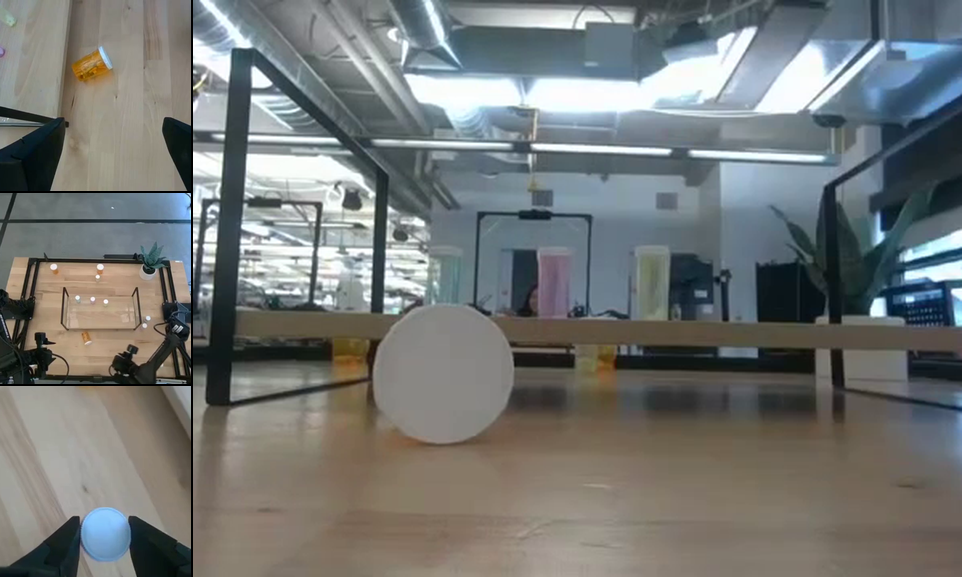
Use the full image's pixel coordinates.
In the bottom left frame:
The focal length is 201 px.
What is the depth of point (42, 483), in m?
0.193
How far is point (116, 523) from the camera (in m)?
0.100
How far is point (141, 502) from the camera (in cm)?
21.7
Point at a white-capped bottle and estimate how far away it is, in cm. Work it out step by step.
Pixel: (104, 535)
Edge pixels: (106, 507), (106, 562)
Apparent size = 562 - 507 = 55 px
Real size ~ 2.6 cm
Depth = focal length * real size / apparent size = 201 * 2.6 / 55 = 9.5 cm
